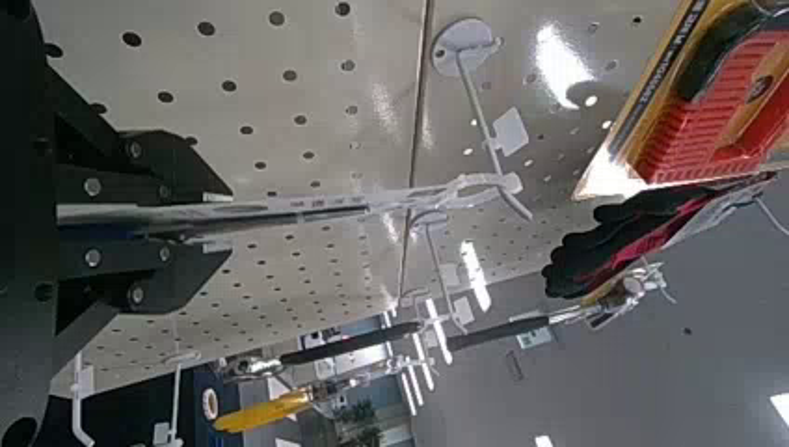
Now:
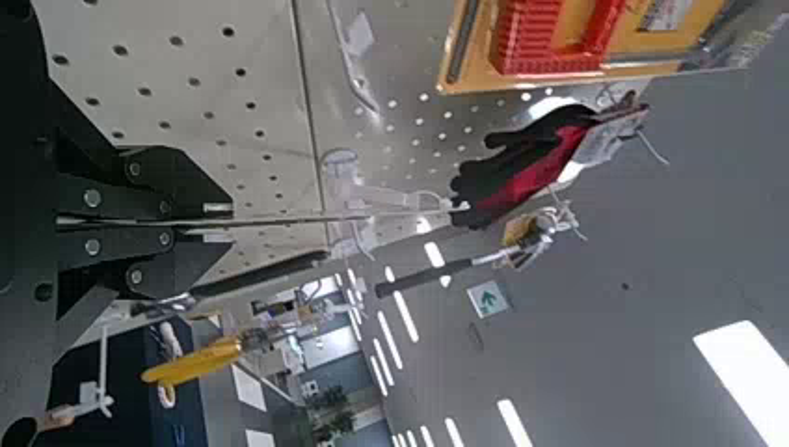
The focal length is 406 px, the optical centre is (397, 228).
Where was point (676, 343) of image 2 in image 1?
[746, 401]
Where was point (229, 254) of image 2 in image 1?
[304, 302]
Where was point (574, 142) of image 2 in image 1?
[688, 213]
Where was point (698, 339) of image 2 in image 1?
[775, 400]
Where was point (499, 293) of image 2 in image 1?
hidden
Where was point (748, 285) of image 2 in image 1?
out of view
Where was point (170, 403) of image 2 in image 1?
[211, 412]
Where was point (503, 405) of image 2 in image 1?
[541, 440]
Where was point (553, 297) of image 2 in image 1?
[602, 333]
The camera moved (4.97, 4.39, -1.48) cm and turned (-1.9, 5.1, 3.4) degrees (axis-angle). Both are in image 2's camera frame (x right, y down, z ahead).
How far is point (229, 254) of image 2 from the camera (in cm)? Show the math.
In image 1: (304, 302)
Lens distortion: small
With the camera's turn undone = (304, 302) rotated by (1.9, -5.1, -3.4) degrees = (270, 296)
Shift in y = 296 - 254 = 42 px
Pixels from centre = 296 - 228 = 68 px
Depth = (focal length · move down - pixels from centre · move ahead) / shift = (406 · 4.39 - 68 · (-1.48)) / 42 = (1782.34 - (-100.64)) / 42 = 1882.98 / 42 = 44.8 cm
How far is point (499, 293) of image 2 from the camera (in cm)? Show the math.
In image 1: hidden, so can't triangulate
Depth ≈ 276.9 cm
